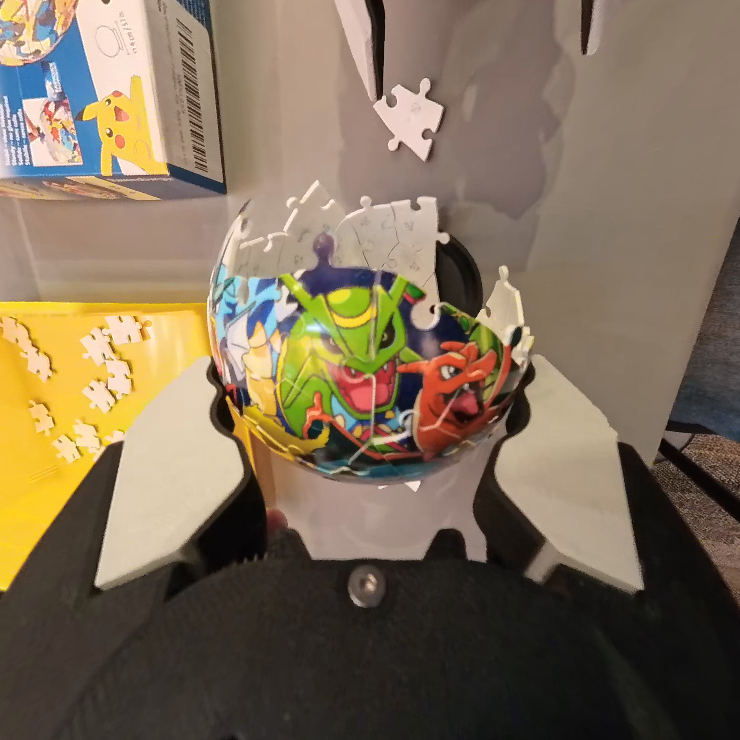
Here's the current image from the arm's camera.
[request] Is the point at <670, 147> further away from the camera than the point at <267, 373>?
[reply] yes
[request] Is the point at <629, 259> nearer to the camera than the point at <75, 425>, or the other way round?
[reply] the point at <629, 259>
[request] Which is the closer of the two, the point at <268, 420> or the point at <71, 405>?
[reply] the point at <268, 420>
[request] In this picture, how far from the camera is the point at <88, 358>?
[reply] 28.3 cm
